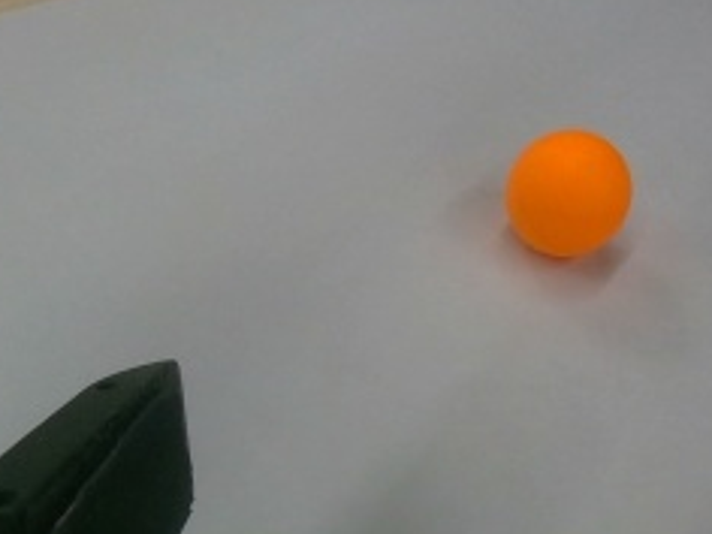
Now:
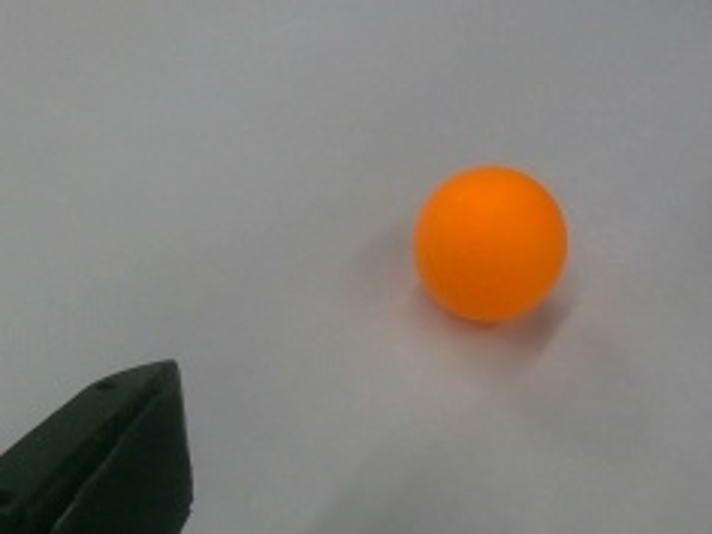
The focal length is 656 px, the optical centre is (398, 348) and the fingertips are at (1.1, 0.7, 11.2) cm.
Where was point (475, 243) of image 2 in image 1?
[559, 188]
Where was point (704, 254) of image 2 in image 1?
out of view
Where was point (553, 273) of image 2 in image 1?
[620, 219]
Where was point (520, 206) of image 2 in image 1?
[595, 164]
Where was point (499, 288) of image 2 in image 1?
[576, 226]
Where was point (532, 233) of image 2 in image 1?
[604, 186]
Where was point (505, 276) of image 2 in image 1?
[582, 216]
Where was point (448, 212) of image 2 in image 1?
[535, 167]
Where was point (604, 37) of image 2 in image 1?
[657, 31]
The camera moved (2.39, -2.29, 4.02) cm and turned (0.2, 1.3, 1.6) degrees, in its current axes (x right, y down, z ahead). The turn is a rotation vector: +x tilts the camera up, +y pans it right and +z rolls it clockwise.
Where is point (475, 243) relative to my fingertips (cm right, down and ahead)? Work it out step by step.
Same point in image 1: (559, 188)
Lens distortion: small
Corrected for the turn = (559, 188) rotated by (-0.2, -1.3, -1.6) degrees = (539, 187)
Disparity in x = 539 - 475 = 64 px
Pixels from centre = 539 - 398 = 141 px
Depth = (focal length * move right - pixels from centre * move ahead) / disparity = (656 * 2.39 - 141 * 4.02) / 64 = (1567.84 - 566.82) / 64 = 1001.02 / 64 = 15.6 cm
Right of the camera = (x - centre x) * depth / focal length = (475 - 398) * 15.6 / 656 = 1.8 cm
Down from the camera = (y - centre y) * depth / focal length = (243 - 348) * 15.6 / 656 = -2.5 cm
From the fingertips = (right, down, depth) - fingertips = (1.8, -2.5, 15.6) - (1.1, 0.7, 11.2) = (0.7, -3.2, 4.4) cm
Between the fingers? no
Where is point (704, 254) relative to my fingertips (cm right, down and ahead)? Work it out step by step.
Same point in image 1: out of view, so can't triangulate
Depth by eye ≈ 21.0 cm
Right of the camera = (x - centre x) * depth / focal length = (704 - 398) * 21.0 / 656 = 9.8 cm
Down from the camera = (y - centre y) * depth / focal length = (254 - 348) * 21.0 / 656 = -3.0 cm
From the fingertips = (right, down, depth) - fingertips = (9.8, -3.0, 21.0) - (1.1, 0.7, 11.2) = (8.7, -3.7, 9.8) cm
Between the fingers? no
